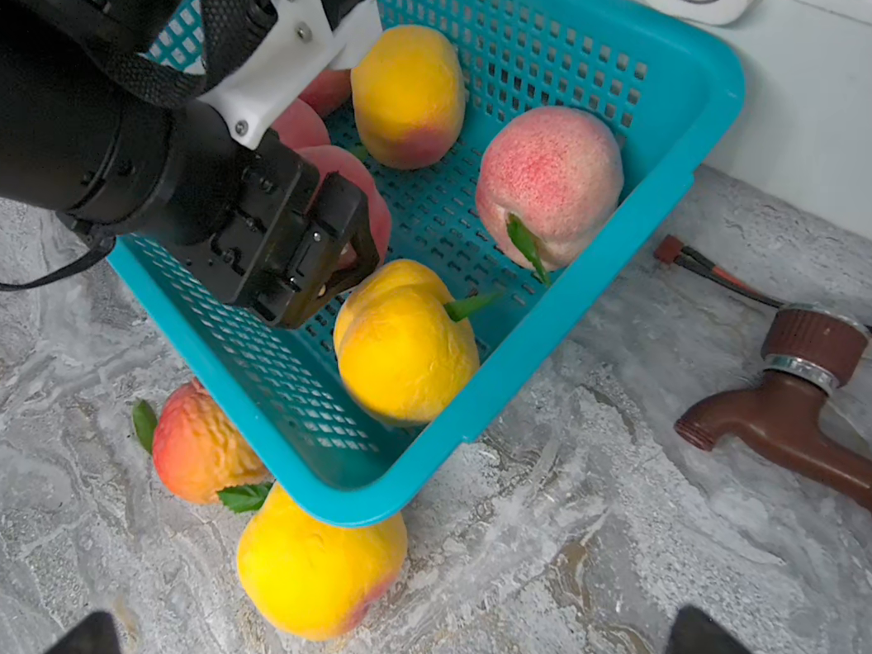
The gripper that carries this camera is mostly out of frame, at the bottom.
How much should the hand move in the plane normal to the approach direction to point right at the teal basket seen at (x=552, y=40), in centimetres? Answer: 8.0 centimetres right; 8.4 centimetres up
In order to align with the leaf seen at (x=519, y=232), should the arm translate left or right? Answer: Right
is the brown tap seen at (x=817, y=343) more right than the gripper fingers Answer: Yes
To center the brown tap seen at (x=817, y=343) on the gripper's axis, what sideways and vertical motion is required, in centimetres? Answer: 19.0 centimetres right; 3.2 centimetres down
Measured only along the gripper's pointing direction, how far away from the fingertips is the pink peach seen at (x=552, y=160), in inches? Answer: Around 8.4 inches
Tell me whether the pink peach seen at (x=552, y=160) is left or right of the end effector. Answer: Right
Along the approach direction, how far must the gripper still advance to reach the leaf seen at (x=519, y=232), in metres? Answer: Around 0.219 metres
